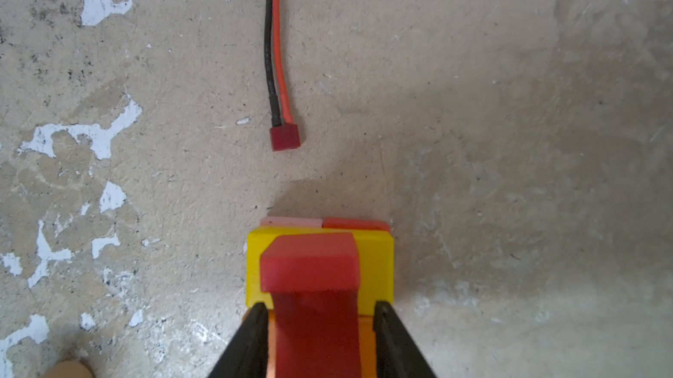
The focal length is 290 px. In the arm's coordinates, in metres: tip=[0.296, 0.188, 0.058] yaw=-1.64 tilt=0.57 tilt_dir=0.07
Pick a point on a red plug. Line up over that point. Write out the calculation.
Red plug: at (283, 133)
Where the gripper would land: (324, 275)
Gap right in the image ≈ -0.018 m
Gap up in the image ≈ 0.064 m
Image right, in the arm's axes = (cos(yaw), sin(yaw)) = (cos(-1.64), sin(-1.64)) = (-0.069, -0.998)
Image up, in the arm's axes = (-sin(yaw), cos(yaw)) = (0.998, -0.069)
Move = gap right · image right + gap up · image up = -0.018 · (-0.069, -0.998) + 0.064 · (0.998, -0.069) = (0.065, 0.014) m
New position = tip + move = (0.296, 0.188) + (0.065, 0.014) = (0.361, 0.202) m
Length of the move = √(0.065² + 0.014²) = 0.066 m
Lined up before moving (within 0.02 m)? 0.066 ≥ 0.02, so no
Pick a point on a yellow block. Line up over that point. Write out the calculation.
Yellow block: at (376, 241)
Where the gripper would land: (324, 275)
Gap right in the image ≈ 0.023 m
Gap up in the image ≈ 0.021 m
Image right, in the arm's axes = (cos(yaw), sin(yaw)) = (cos(-1.64), sin(-1.64)) = (-0.069, -0.998)
Image up, in the arm's axes = (-sin(yaw), cos(yaw)) = (0.998, -0.069)
Move = gap right · image right + gap up · image up = 0.023 · (-0.069, -0.998) + 0.021 · (0.998, -0.069) = (0.019, -0.024) m
New position = tip + move = (0.296, 0.188) + (0.019, -0.024) = (0.315, 0.164) m
Length of the move = √(0.019² + (-0.024)²) = 0.031 m
Lined up before moving (within 0.02 m)? 0.031 ≥ 0.02, so no
